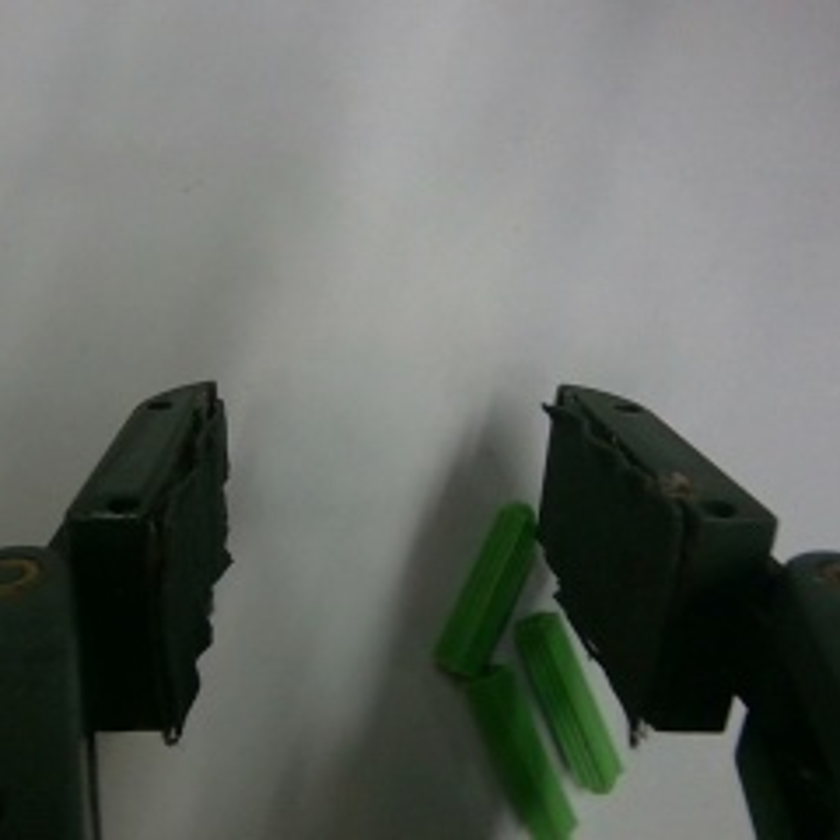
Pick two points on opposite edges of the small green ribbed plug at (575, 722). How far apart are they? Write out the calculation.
True span ≈ 2.5 cm
Edges: (531, 616), (604, 790)
Apparent span = √((604 − 531)² + (790 − 616)²) = 189 px
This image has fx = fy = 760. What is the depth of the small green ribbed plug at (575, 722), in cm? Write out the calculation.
Distance = focal length × true span / apparent span = 760 × 2.5 / 189 = 10.1 cm
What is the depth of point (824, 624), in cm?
6.2
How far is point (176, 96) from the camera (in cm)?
12.1
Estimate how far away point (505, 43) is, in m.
0.122
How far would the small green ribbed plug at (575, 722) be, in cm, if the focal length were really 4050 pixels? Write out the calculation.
Distance = focal length × true span / apparent span = 4050 × 2.5 / 189 = 53.6 cm
